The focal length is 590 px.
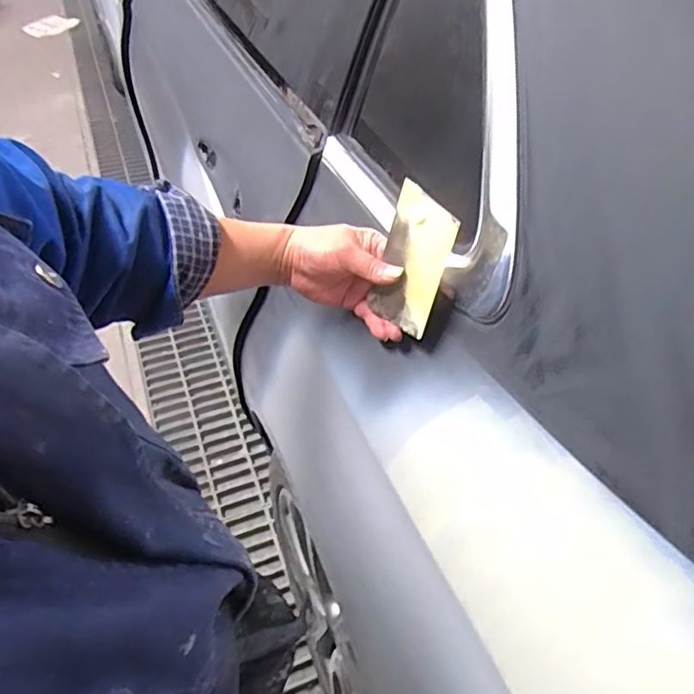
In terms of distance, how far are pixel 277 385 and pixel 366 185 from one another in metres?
0.262

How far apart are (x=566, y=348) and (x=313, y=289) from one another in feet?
0.790

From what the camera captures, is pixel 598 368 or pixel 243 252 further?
pixel 243 252

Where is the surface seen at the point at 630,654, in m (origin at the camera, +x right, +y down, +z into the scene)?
(0.182, 0.197, 0.376)

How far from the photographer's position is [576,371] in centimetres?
42.0

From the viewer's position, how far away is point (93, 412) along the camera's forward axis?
0.228 m

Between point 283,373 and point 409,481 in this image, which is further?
point 283,373

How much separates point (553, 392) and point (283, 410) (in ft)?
1.201

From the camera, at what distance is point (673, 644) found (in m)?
0.363

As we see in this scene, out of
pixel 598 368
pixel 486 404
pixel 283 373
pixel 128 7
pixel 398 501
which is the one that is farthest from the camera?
pixel 128 7

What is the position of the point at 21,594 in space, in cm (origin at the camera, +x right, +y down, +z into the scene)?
(-11.2, 8.5, 20.1)

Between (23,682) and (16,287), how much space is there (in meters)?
0.155

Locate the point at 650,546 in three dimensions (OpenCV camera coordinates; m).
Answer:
(0.196, 0.129, 0.379)

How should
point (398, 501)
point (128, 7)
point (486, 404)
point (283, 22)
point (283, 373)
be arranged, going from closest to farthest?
point (486, 404), point (398, 501), point (283, 373), point (128, 7), point (283, 22)

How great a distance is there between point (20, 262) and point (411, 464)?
0.354 meters

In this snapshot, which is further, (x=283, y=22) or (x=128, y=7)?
(x=283, y=22)

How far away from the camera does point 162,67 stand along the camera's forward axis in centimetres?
111.7

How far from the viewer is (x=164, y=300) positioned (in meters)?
0.486

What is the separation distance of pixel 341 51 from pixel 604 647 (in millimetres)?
1448

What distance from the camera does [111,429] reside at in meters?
0.235

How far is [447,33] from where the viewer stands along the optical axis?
1.808 ft

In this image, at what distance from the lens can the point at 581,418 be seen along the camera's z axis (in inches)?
16.48

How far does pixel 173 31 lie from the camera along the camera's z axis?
1073 millimetres
